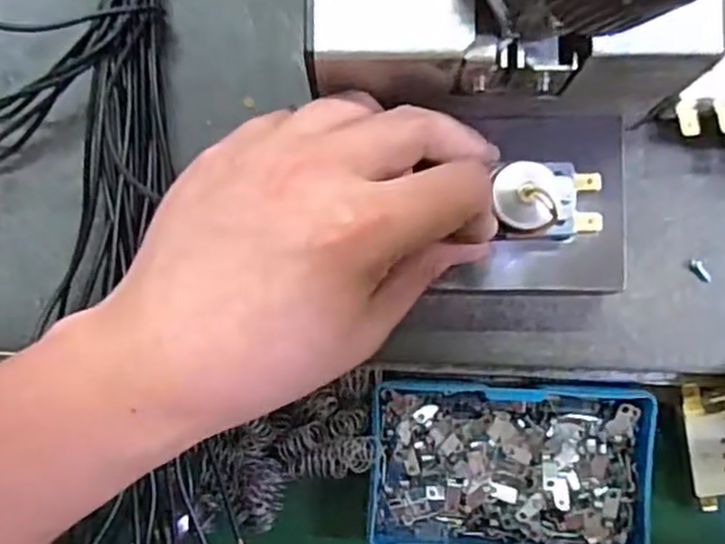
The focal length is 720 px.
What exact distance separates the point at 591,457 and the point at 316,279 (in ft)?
0.564

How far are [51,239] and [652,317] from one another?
25.1 cm

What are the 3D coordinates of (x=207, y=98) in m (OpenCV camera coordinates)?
(-0.068, -0.075, 0.310)

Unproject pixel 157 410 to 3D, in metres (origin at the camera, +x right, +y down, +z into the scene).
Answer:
(-0.059, 0.040, 0.202)

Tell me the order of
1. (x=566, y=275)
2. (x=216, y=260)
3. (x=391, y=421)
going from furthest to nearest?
(x=391, y=421), (x=566, y=275), (x=216, y=260)

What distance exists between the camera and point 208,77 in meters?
0.311

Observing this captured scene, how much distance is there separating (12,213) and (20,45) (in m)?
0.075

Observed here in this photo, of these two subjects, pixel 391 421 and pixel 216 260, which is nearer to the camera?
pixel 216 260

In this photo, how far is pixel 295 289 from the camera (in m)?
0.201

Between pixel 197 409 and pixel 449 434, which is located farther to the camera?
pixel 449 434

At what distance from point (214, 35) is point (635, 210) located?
0.192 metres

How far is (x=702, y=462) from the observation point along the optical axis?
0.303m

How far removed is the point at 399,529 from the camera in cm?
30.5

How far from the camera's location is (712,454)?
0.302 meters

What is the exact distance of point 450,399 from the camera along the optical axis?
1.028 feet

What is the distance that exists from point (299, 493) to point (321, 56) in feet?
0.641

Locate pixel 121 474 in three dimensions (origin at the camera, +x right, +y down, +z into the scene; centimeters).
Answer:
(-7.0, 5.9, 20.2)

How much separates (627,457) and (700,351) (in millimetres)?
54

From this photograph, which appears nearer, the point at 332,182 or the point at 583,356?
the point at 332,182

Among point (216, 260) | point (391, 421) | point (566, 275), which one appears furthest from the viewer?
point (391, 421)

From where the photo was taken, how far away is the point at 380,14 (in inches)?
8.96

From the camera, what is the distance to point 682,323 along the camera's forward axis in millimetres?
298

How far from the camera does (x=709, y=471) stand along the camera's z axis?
0.997 ft
